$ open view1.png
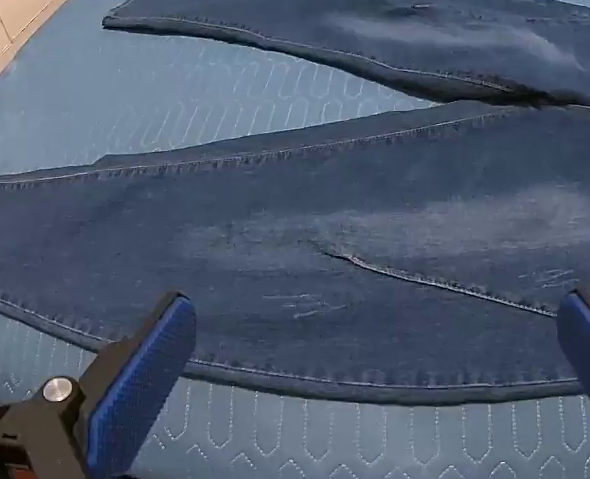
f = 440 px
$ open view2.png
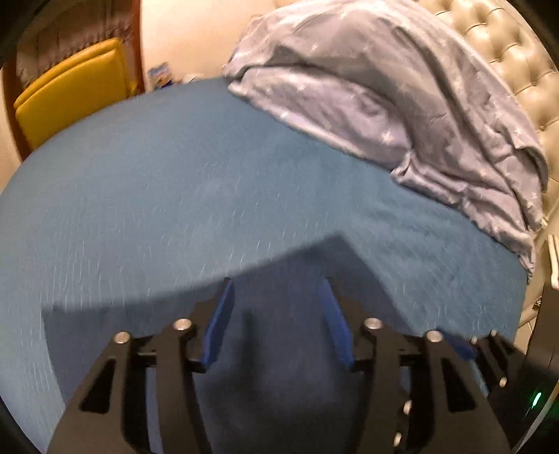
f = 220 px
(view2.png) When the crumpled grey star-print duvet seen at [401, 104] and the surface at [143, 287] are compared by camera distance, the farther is the crumpled grey star-print duvet seen at [401, 104].
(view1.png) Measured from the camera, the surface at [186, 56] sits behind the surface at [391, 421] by 24.1 cm.
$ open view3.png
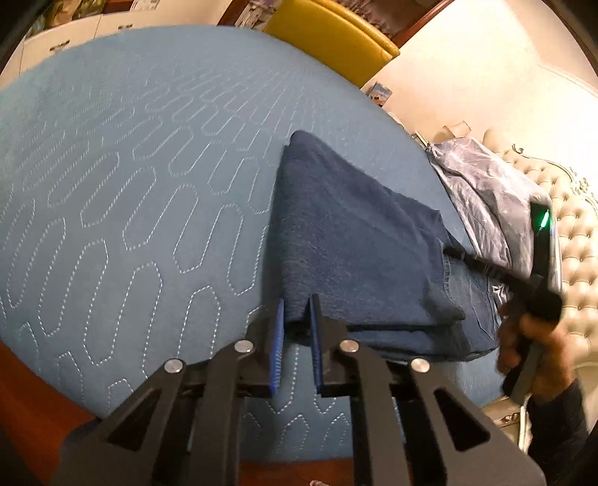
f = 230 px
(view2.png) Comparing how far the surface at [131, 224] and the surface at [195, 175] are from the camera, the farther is the surface at [195, 175].
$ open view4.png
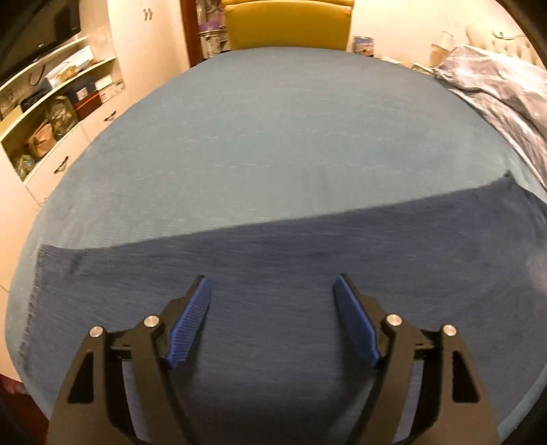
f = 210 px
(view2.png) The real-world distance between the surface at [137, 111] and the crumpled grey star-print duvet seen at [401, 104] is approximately 90.8 cm.
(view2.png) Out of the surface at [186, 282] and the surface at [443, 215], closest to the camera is the surface at [186, 282].
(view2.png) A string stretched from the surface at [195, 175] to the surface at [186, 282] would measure 19.4 cm.
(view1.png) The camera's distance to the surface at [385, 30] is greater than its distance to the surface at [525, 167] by 12.8 cm.
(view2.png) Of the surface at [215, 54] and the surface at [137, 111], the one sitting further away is the surface at [215, 54].
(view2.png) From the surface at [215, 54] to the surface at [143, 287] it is 209.4 cm.
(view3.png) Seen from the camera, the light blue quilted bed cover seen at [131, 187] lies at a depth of 11.2 cm.
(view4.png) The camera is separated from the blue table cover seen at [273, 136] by 25.8 cm.
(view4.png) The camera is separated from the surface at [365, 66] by 65.4 cm.
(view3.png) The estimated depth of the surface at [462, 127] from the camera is 174.5 cm.
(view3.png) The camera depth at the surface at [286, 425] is 9.9 cm.
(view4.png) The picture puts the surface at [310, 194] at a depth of 19.2 cm.
